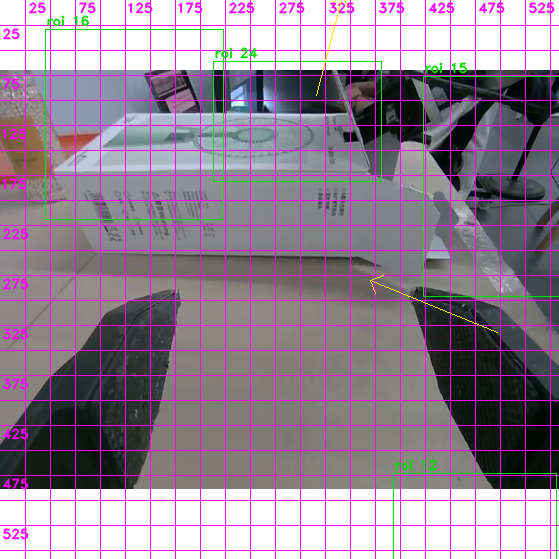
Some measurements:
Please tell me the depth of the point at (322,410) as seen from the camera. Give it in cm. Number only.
19.1

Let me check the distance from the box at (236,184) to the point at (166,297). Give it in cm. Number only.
19.0

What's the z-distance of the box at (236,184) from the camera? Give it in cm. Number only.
26.2

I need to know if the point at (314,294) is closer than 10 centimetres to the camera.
Nope.

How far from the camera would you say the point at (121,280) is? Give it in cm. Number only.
28.0

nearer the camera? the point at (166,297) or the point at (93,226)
point at (166,297)

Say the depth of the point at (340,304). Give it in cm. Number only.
26.3

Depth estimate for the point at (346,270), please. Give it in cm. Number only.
29.7

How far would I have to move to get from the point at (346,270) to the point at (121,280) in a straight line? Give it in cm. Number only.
19.0

